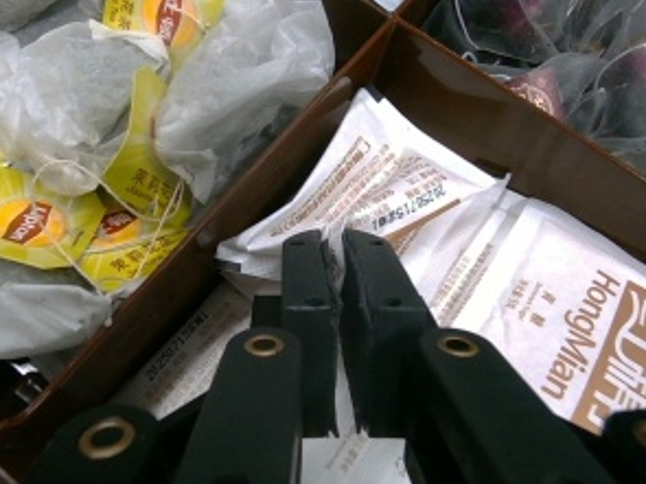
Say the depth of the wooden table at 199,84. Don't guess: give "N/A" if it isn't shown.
N/A

the depth at the white packet at 577,331? Don't guess: give "N/A" if it isn't shown.
11.3 centimeters from the camera.

Is the separation between the surface at 465,447 and the camera under 3.6 centimeters? Return a boolean.
False

